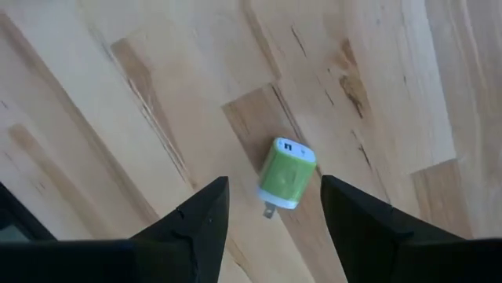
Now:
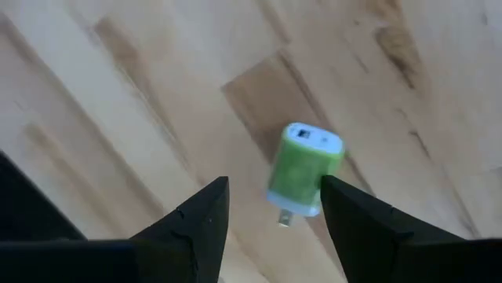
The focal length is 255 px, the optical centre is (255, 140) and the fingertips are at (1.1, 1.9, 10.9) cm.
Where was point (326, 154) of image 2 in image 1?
[306, 162]
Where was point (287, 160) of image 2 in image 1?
[277, 166]
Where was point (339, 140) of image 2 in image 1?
[312, 152]
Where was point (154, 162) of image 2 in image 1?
[149, 165]
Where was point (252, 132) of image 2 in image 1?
[244, 143]
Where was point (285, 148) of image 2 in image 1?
[275, 157]
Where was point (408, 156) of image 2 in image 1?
[356, 165]
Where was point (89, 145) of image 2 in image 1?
[82, 148]
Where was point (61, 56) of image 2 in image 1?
[69, 66]
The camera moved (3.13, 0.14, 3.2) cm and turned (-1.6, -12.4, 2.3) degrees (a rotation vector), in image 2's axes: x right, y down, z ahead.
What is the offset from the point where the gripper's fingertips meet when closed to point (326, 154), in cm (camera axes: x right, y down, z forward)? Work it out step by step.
Match in image 1: (306, 162)
Lens distortion: small
Without the rotation = (306, 162) rotated by (1.6, 12.4, -2.3) degrees = (368, 153)
Disparity in x = 368 - 326 = 42 px
Pixels from centre = 368 - 255 = 113 px
Depth = (focal length × move right - pixels from centre × move ahead) / disparity = (255 × 3.13 - 113 × 3.2) / 42 = (798.15 - 361.6) / 42 = 436.55 / 42 = 10.4 cm
Right of the camera = (x - centre x) × depth / focal length = (326 - 255) × 10.4 / 255 = 2.9 cm
Down from the camera = (y - centre y) × depth / focal length = (154 - 140) × 10.4 / 255 = 0.6 cm
Offset = (right, down, depth) - fingertips = (2.9, 0.6, 10.4) - (1.1, 1.9, 10.9) = (1.8, -1.3, -0.5) cm
Between the fingers? maybe
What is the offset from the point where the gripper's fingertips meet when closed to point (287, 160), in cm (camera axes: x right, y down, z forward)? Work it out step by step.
Match in image 1: (277, 166)
Lens distortion: small
Without the rotation = (277, 166) rotated by (1.6, 12.4, -2.3) degrees = (335, 158)
Disparity in x = 335 - 287 = 48 px
Pixels from centre = 335 - 255 = 80 px
Depth = (focal length × move right - pixels from centre × move ahead) / disparity = (255 × 3.13 - 80 × 3.2) / 48 = (798.15 - 256) / 48 = 542.15 / 48 = 11.3 cm
Right of the camera = (x - centre x) × depth / focal length = (287 - 255) × 11.3 / 255 = 1.4 cm
Down from the camera = (y - centre y) × depth / focal length = (160 - 140) × 11.3 / 255 = 0.9 cm
Offset = (right, down, depth) - fingertips = (1.4, 0.9, 11.3) - (1.1, 1.9, 10.9) = (0.3, -1.0, 0.4) cm
Between the fingers? maybe
